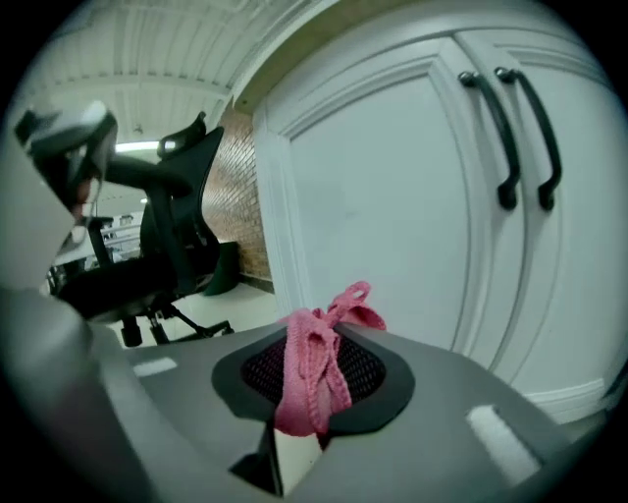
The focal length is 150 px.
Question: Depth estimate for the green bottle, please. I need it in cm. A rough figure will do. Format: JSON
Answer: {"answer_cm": null}

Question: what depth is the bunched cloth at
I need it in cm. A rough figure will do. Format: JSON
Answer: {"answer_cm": 7}

